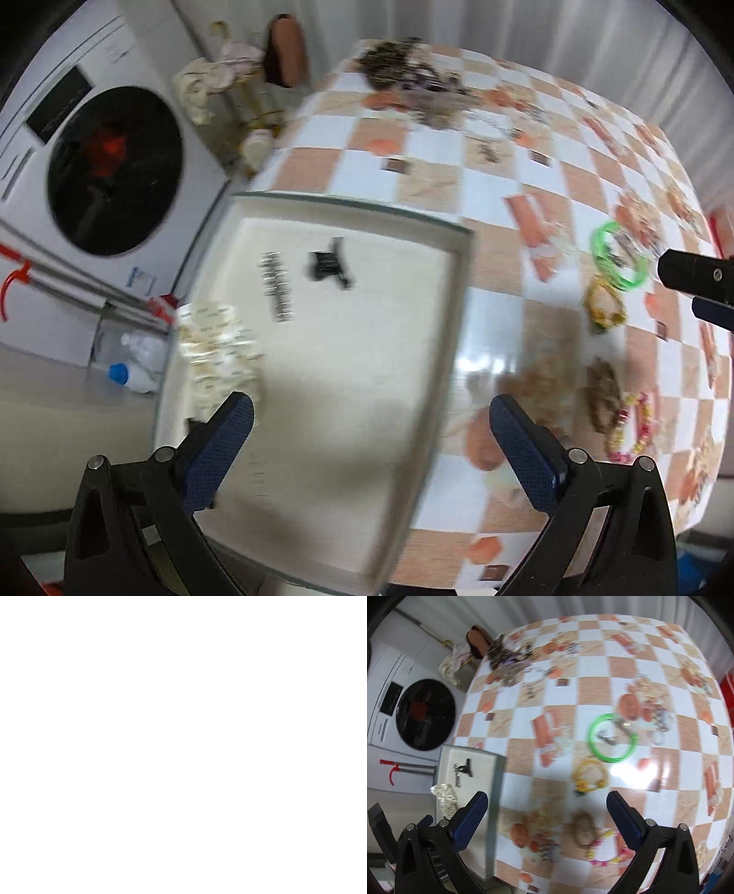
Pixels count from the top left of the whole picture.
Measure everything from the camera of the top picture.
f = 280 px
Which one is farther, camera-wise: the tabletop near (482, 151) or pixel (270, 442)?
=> The tabletop near (482, 151).
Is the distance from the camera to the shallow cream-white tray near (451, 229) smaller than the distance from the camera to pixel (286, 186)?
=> Yep.
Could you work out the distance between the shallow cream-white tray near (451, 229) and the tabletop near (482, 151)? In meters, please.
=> 0.146m.
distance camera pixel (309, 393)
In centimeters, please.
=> 19.8cm.
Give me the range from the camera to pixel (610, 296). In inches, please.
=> 8.1in.
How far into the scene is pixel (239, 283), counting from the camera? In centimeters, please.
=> 22.8cm.
